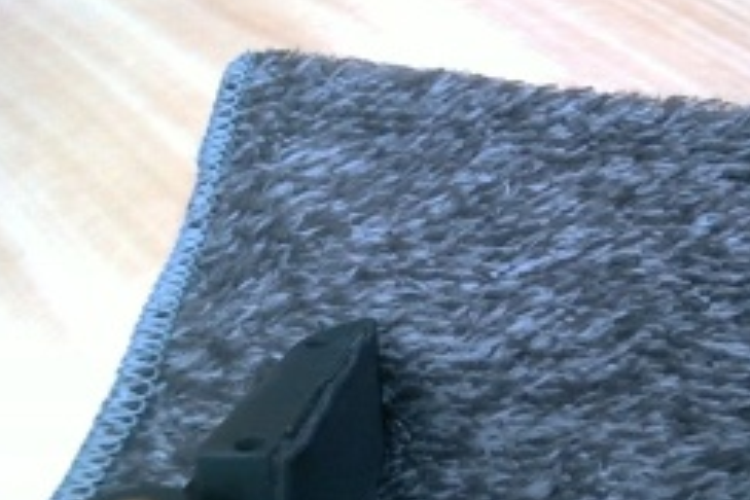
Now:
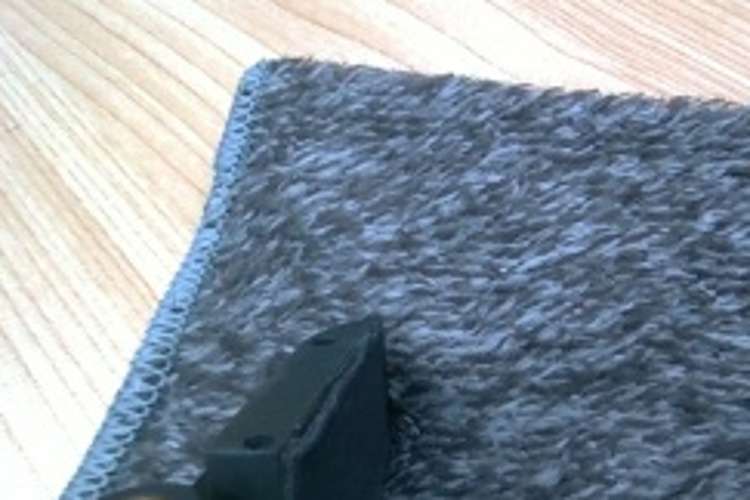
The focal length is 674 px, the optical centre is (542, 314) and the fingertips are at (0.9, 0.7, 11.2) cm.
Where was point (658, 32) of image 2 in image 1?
[603, 33]
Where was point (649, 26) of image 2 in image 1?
[594, 26]
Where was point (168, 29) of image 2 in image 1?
[91, 30]
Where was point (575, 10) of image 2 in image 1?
[519, 9]
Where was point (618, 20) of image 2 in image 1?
[563, 19]
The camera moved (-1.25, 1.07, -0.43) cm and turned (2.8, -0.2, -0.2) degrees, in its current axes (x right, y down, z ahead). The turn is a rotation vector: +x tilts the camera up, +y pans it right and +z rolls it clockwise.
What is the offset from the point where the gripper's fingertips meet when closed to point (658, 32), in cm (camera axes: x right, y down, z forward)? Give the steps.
Same point in image 1: (603, 33)
Lens distortion: small
Without the rotation = (603, 33) rotated by (-2.8, 0.2, 0.2) degrees = (605, 71)
Disparity in x = 605 - 658 = -53 px
Pixels from centre = 605 - 542 = 63 px
Depth = (focal length * move right - pixels from centre * move ahead) / disparity = (674 * (-1.25) - 63 * (-0.43)) / (-53) = (-842.5 - (-27.09)) / (-53) = -815.41 / (-53) = 15.4 cm
Right of the camera = (x - centre x) * depth / focal length = (658 - 542) * 15.4 / 674 = 2.7 cm
Down from the camera = (y - centre y) * depth / focal length = (32 - 314) * 15.4 / 674 = -6.4 cm
From the fingertips = (right, down, depth) - fingertips = (2.7, -6.4, 15.4) - (0.9, 0.7, 11.2) = (1.8, -7.1, 4.2) cm
Between the fingers? no
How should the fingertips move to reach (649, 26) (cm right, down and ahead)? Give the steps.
Same point in image 1: (594, 26)
Lens distortion: small
Without the rotation = (594, 26) rotated by (-2.8, 0.2, 0.2) degrees = (596, 64)
Disparity in x = 596 - 649 = -53 px
Pixels from centre = 596 - 542 = 54 px
Depth = (focal length * move right - pixels from centre * move ahead) / disparity = (674 * (-1.25) - 54 * (-0.43)) / (-53) = (-842.5 - (-23.22)) / (-53) = -819.28 / (-53) = 15.5 cm
Right of the camera = (x - centre x) * depth / focal length = (649 - 542) * 15.5 / 674 = 2.5 cm
Down from the camera = (y - centre y) * depth / focal length = (26 - 314) * 15.5 / 674 = -6.6 cm
From the fingertips = (right, down, depth) - fingertips = (2.5, -6.6, 15.5) - (0.9, 0.7, 11.2) = (1.6, -7.3, 4.3) cm
Between the fingers? no
